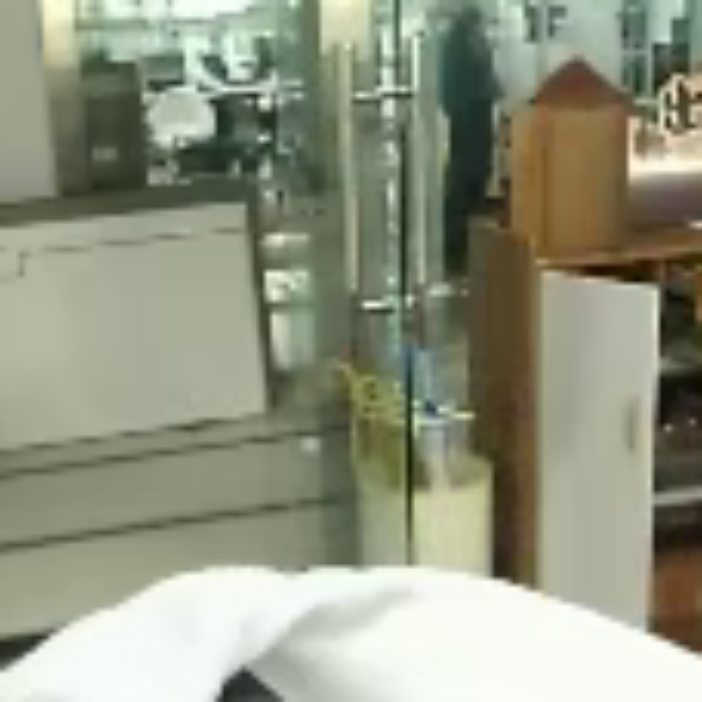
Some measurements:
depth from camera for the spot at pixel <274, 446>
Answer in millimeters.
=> 1911 mm.
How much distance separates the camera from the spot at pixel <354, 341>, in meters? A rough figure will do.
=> 1.93 m.
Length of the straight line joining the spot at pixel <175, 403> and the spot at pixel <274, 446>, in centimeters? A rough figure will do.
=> 14 cm.
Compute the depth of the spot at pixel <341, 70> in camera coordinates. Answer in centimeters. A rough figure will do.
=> 186 cm.
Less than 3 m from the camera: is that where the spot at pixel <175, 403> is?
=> Yes.
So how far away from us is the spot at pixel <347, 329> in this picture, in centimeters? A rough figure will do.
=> 192 cm.
